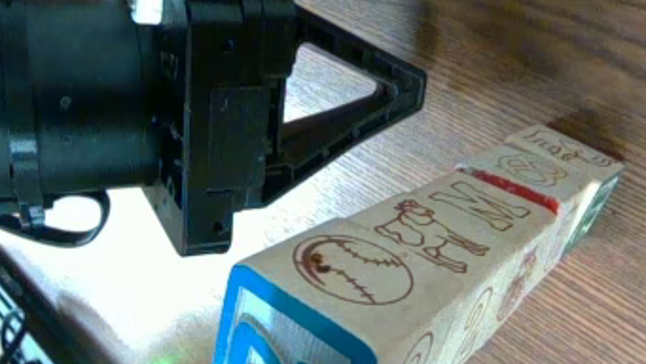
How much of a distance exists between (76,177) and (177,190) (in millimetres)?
28

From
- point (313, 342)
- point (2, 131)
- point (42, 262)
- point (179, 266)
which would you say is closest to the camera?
point (313, 342)

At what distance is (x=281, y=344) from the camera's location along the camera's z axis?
0.325ft

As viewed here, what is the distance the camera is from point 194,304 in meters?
0.36

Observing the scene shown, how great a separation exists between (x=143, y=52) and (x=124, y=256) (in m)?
0.27

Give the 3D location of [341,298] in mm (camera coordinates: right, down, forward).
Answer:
(3, 19, 100)

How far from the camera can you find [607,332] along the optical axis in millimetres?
217

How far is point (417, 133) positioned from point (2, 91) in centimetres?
15.5

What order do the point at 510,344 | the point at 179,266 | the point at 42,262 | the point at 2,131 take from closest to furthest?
the point at 2,131 < the point at 510,344 < the point at 179,266 < the point at 42,262

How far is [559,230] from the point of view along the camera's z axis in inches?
6.60

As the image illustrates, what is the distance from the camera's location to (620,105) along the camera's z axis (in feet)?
0.66

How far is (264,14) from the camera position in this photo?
14.7 cm

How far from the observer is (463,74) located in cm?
23.2

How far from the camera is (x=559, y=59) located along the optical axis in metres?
0.21

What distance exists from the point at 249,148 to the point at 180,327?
250 mm

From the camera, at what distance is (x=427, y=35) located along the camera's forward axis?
0.24 meters

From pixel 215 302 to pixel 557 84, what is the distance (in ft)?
0.73

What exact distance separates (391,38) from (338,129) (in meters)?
0.06

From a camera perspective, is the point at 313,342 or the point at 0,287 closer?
the point at 313,342

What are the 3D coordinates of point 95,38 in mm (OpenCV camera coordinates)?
(-60, -38, 157)

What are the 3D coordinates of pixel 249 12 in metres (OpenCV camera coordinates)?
(-0.018, -0.040, 0.145)

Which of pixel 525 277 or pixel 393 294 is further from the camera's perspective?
pixel 525 277
